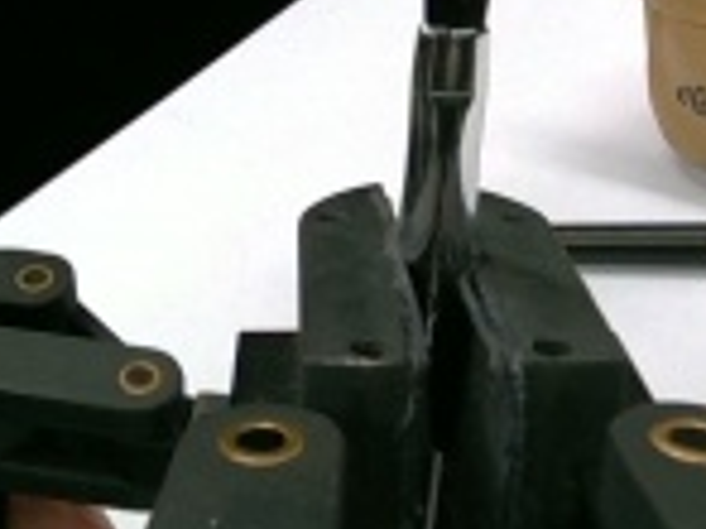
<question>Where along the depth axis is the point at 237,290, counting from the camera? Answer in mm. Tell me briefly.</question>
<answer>The distance from the camera to the point at 237,290 is 380 mm.</answer>
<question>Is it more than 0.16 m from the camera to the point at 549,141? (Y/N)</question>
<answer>Y</answer>
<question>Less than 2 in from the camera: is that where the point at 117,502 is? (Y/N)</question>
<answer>N</answer>
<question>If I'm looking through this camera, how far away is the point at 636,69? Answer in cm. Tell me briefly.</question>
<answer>The camera sees the point at 636,69 at a depth of 38 cm.</answer>
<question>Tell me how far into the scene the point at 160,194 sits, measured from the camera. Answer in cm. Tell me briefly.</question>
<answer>Looking through the camera, the point at 160,194 is about 46 cm away.</answer>
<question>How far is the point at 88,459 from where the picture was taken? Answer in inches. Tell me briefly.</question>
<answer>Measured from the camera, the point at 88,459 is 5 in away.</answer>
